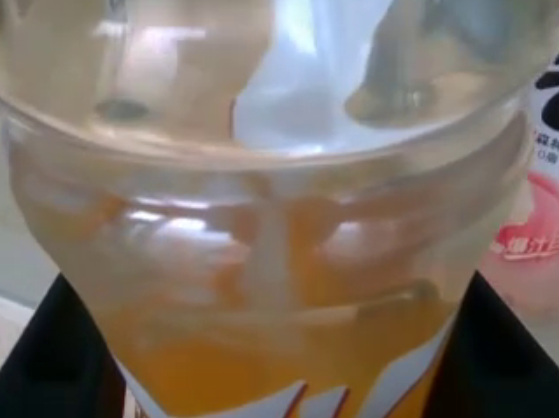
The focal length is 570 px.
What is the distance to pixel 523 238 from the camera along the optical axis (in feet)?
0.938

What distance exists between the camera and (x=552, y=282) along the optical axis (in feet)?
0.989

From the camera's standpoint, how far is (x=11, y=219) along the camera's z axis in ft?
1.216

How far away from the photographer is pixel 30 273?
334mm
